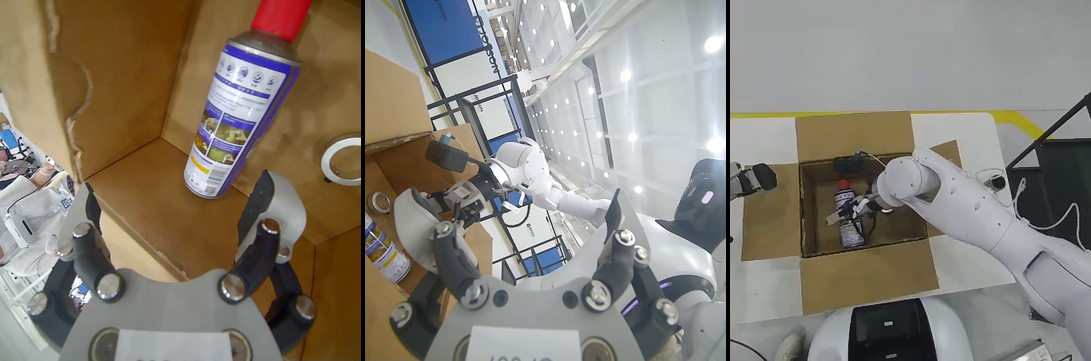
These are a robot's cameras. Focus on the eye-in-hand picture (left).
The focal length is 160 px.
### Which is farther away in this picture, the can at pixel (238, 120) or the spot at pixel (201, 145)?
I think the spot at pixel (201, 145).

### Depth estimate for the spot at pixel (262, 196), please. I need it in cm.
9.0 centimeters or so.

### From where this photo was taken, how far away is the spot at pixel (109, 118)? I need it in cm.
About 16.8 centimeters.

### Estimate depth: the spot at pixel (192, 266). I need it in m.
Looks like 0.176 meters.

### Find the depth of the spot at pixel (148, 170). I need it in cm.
23.3 centimeters or so.

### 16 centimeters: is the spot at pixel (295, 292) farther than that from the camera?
no

